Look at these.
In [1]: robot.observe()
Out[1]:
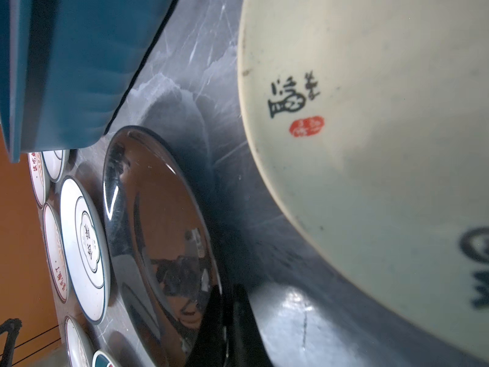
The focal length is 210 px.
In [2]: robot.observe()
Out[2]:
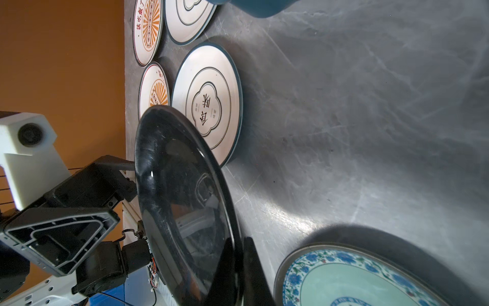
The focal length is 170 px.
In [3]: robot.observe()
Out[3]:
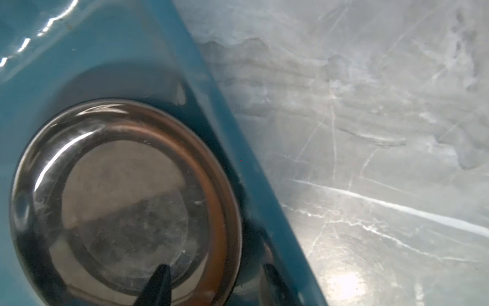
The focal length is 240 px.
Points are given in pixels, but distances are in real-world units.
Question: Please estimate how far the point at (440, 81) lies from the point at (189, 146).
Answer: 138 mm

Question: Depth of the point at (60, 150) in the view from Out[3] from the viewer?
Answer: 141 mm

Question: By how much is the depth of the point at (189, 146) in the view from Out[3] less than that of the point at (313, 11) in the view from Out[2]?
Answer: 24 mm

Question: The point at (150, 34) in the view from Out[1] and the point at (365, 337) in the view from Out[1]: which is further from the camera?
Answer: the point at (150, 34) in the view from Out[1]

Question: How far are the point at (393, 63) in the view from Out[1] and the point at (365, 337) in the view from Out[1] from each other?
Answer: 92 mm

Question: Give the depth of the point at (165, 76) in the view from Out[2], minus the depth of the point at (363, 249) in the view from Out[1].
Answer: 302 mm

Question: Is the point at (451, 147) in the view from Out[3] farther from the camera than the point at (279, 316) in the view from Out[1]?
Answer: yes

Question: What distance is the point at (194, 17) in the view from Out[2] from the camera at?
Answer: 285 mm

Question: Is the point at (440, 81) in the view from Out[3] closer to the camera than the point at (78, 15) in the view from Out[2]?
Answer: yes

